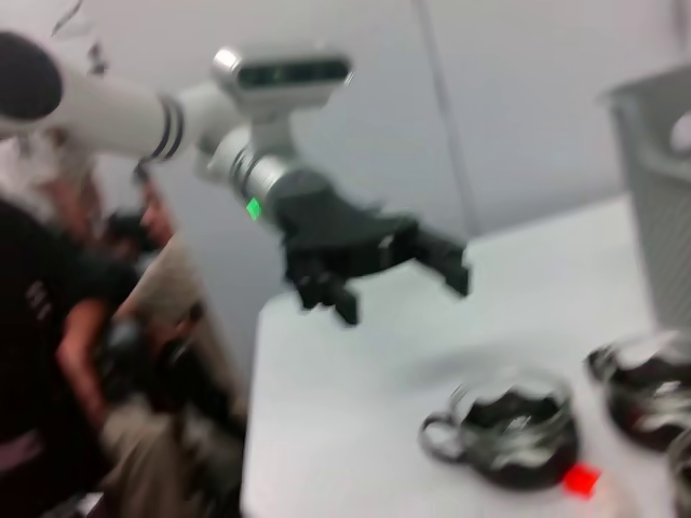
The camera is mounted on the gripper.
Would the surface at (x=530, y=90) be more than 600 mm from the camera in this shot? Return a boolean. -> true
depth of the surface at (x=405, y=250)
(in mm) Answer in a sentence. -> Relative to the camera, the surface at (x=405, y=250) sits at a depth of 463 mm.
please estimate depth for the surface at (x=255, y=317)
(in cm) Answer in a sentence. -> The estimated depth of the surface at (x=255, y=317) from the camera is 92.5 cm.
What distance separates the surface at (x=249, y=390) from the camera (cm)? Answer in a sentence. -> Measured from the camera, the surface at (x=249, y=390) is 96.1 cm away.
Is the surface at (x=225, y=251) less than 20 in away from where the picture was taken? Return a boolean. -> false
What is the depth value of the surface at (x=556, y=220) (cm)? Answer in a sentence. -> From where the picture was taken, the surface at (x=556, y=220) is about 80.0 cm away.
